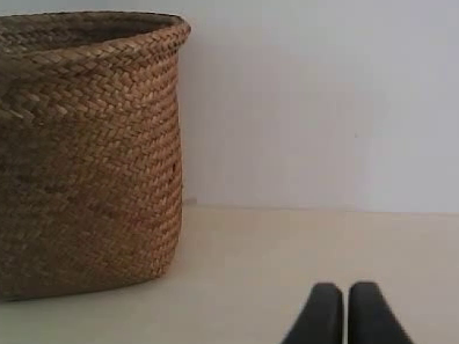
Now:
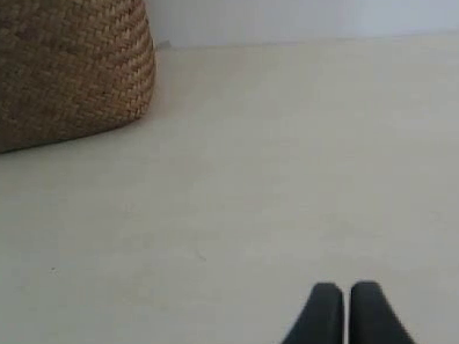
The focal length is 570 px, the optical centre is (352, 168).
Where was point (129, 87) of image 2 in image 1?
[156, 248]
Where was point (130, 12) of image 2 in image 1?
[170, 181]
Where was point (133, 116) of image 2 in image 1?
[154, 274]
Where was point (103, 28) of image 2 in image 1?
[144, 196]
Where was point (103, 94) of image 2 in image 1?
[132, 254]
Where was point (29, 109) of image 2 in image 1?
[62, 263]
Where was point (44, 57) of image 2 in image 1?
[87, 219]
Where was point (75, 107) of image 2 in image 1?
[105, 263]
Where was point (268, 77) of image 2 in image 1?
[283, 243]
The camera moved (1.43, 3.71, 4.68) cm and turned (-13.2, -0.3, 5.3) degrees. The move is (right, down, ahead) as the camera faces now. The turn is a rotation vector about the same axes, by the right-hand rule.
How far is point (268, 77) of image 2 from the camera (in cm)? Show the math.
Match in image 1: (283, 243)
Lens distortion: small
Corrected for the turn = (283, 243) rotated by (13.2, 0.3, -5.3) degrees = (287, 117)
Shift in y = 117 - 77 = 40 px
Pixels from centre = 117 - 168 = -51 px
Depth = (focal length * move down - pixels from centre * move ahead) / shift = (570 * 3.71 - (-51) * 4.68) / 40 = (2114.7 - (-238.68)) / 40 = 2353.38 / 40 = 58.8 cm
